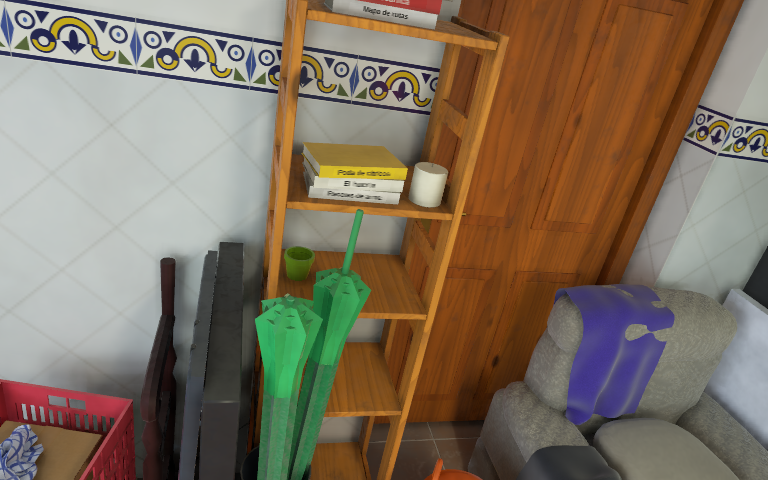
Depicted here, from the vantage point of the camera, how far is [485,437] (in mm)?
2017

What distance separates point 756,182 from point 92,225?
2093 millimetres

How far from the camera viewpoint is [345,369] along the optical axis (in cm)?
167.1

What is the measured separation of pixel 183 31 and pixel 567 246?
151.1 cm

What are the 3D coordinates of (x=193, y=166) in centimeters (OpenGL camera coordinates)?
(-49.9, 19.3, -141.9)

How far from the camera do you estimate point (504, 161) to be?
182.3 cm

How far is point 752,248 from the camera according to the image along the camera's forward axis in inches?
78.68

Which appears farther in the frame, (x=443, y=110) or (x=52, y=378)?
(x=52, y=378)

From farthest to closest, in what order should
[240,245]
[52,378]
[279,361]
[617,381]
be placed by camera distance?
1. [617,381]
2. [52,378]
3. [240,245]
4. [279,361]

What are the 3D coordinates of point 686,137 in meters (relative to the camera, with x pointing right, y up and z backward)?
(1.051, 0.356, -1.882)

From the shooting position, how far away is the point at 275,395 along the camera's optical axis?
1.129m

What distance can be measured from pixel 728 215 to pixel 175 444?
2.080 m

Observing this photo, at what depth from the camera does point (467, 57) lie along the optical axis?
1640 mm

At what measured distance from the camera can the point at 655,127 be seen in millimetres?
1899

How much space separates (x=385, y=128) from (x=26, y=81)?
33.87 inches

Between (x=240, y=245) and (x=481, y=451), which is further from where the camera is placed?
(x=481, y=451)

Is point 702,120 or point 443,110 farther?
point 702,120

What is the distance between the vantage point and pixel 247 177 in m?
1.464

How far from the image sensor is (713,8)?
1.724 meters

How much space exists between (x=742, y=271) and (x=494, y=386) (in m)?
1.058

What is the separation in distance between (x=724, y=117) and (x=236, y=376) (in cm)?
167.4

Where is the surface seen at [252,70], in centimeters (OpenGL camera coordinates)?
(-32.4, 41.8, -133.6)

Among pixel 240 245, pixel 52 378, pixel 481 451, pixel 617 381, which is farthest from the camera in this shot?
pixel 481 451
